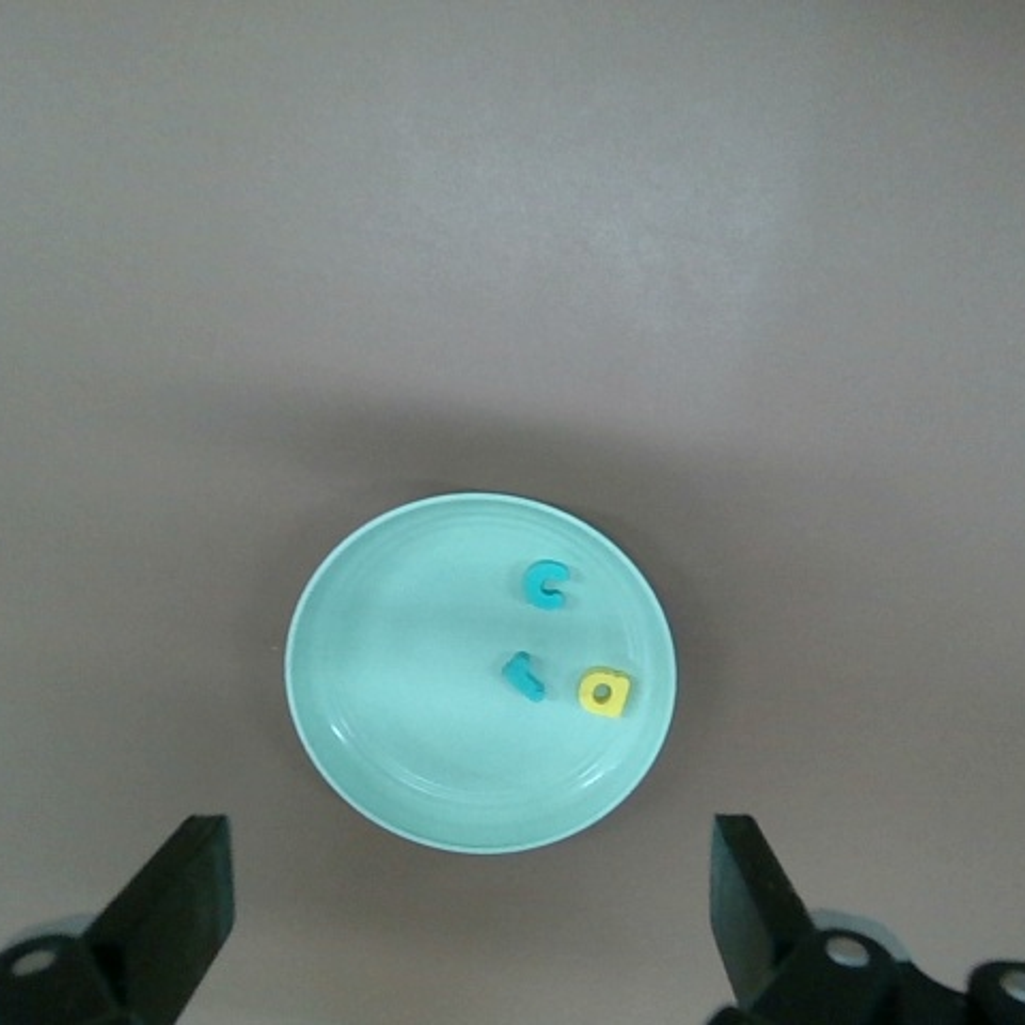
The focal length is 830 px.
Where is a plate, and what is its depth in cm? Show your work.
Pixel: (483, 652)
Edges: (287, 673), (673, 673)
Size in the image = 673 - 287 = 386 px
Actual size ≈ 19.6 cm
Distance from the camera = focal length * actual size / size in the image = 830 * 19.6 / 386 = 42.1 cm
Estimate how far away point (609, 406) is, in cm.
41.0
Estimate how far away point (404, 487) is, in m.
0.42
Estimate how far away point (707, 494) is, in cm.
42.0
